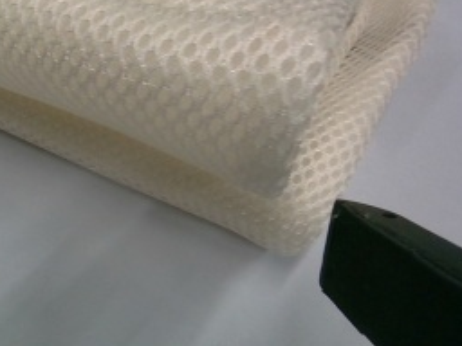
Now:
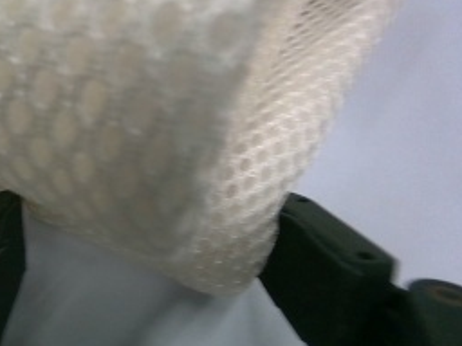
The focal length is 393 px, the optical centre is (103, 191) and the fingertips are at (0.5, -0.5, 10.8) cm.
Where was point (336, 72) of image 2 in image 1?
[372, 96]
